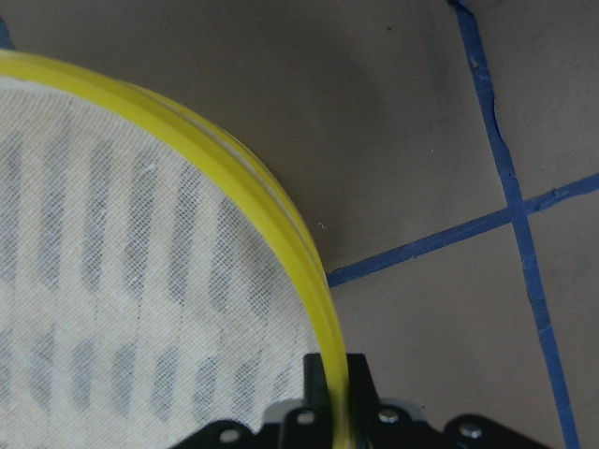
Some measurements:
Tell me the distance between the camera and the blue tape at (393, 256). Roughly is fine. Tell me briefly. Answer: Looks like 27 cm.
